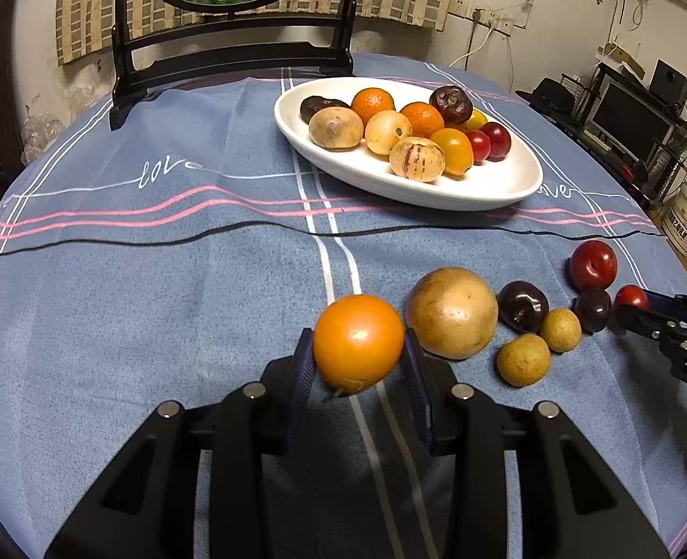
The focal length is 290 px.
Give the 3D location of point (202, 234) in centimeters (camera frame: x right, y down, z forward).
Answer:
(-8.3, -2.5, 15.7)

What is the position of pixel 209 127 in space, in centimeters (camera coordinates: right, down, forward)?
(-13.6, -14.8, 24.1)

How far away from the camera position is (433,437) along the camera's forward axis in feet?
0.22

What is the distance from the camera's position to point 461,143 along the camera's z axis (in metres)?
0.20

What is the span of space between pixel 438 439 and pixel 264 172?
0.684 feet

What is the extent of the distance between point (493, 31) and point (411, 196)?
128.5cm

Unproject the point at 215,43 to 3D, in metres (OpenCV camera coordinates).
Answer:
(-0.460, -0.805, 0.695)

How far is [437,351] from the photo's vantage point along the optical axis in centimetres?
12.5

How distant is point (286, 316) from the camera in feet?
0.45

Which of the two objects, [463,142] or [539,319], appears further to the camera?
[463,142]

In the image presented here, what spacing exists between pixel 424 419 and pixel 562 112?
1375 millimetres

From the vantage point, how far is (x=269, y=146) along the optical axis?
230 millimetres

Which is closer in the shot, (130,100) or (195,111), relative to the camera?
(195,111)

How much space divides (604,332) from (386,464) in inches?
7.10

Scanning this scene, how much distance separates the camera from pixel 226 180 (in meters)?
0.19

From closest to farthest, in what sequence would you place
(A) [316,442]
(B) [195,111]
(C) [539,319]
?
(A) [316,442] < (C) [539,319] < (B) [195,111]

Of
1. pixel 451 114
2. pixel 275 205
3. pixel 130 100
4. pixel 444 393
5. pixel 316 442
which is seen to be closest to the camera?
pixel 444 393

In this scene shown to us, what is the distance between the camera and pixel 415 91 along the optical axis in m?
0.30

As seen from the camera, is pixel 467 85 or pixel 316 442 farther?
pixel 467 85

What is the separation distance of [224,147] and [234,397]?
8.66 inches

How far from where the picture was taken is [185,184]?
0.17 meters

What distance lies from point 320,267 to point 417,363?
74 mm

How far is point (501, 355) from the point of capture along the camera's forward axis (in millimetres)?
125
